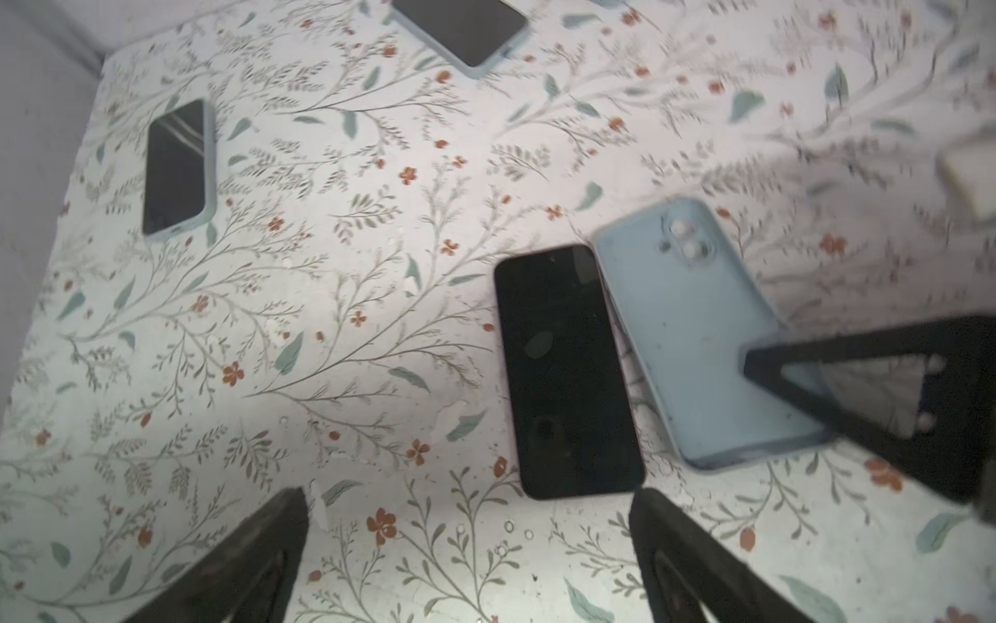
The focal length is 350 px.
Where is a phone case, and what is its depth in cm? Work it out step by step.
Pixel: (693, 310)
Opposite edges: (643, 369), (771, 308)
Size in the image = sqrt((771 - 643)**2 + (369 - 308)**2) = 142 px
Real size ~ 8.2 cm
Depth = focal length * real size / size in the image = 350 * 8.2 / 142 = 20.2 cm
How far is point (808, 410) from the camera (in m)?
0.168
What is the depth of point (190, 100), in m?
0.401
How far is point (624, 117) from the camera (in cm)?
27.8
